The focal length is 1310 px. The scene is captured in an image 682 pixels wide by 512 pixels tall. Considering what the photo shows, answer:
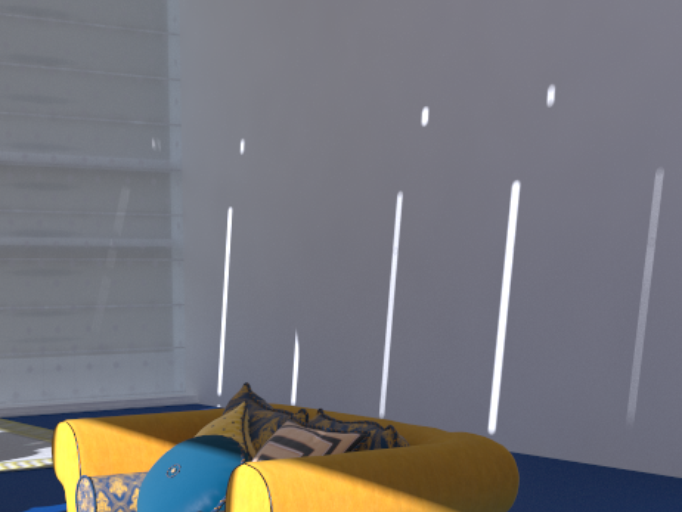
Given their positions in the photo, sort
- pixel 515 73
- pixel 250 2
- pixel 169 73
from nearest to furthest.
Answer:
pixel 515 73 → pixel 250 2 → pixel 169 73

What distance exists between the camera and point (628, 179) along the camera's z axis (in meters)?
9.33

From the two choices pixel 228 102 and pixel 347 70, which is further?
pixel 228 102

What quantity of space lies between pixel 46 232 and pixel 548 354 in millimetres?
6272

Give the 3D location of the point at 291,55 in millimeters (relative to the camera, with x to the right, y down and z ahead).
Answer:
(-477, -1949, 13041)

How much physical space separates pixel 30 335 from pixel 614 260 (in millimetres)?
6934

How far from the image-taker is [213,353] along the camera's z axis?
1437cm

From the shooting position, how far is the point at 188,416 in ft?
18.1

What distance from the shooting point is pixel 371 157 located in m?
11.9

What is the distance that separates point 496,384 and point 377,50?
3300mm

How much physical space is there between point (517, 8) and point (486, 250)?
1.90 metres

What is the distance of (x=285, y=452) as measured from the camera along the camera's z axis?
4.57 meters

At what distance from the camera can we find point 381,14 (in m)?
11.8

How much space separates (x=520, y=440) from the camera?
1024 centimetres

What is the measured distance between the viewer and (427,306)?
11.2m

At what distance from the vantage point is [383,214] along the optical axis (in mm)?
11777

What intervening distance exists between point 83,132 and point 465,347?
5.54 m

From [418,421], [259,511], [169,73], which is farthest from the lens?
[169,73]

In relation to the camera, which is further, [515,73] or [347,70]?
[347,70]

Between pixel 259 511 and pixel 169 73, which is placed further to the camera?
pixel 169 73

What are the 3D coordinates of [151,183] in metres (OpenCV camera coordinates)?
(-2.09, -0.79, 14.72)

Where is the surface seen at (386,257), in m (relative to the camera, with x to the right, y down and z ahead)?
(0.40, 0.02, 11.74)

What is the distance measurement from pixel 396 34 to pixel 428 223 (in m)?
1.71
